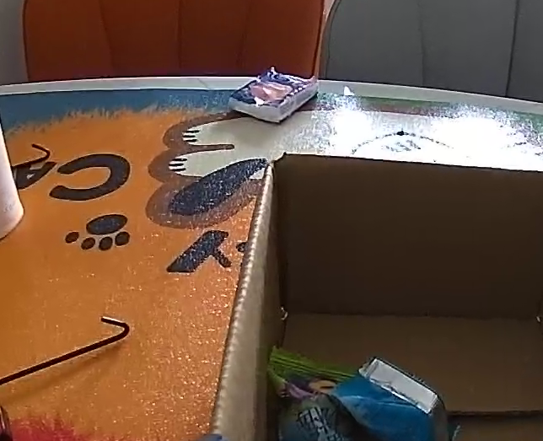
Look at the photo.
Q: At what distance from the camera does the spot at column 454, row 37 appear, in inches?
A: I'd say 29 in.
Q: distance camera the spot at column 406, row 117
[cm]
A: 55 cm or so.
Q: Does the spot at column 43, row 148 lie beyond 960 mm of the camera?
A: nope
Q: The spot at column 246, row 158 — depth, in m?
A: Roughly 0.49 m.
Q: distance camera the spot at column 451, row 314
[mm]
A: Roughly 336 mm.
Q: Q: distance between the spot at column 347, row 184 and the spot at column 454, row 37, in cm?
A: Approximately 53 cm.
